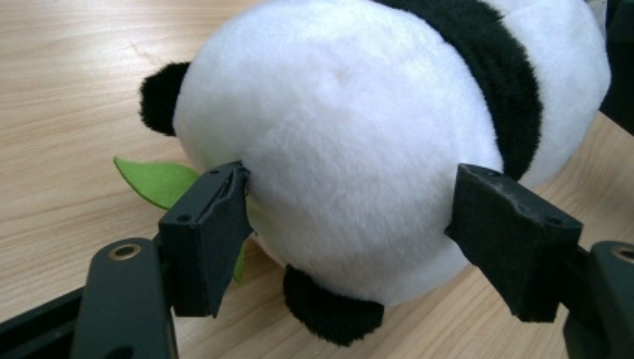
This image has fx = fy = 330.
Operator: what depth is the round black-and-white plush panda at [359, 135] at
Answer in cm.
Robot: ~10.5 cm.
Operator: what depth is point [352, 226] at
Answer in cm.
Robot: ~11.0 cm.
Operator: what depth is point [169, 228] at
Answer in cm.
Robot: ~6.8 cm.
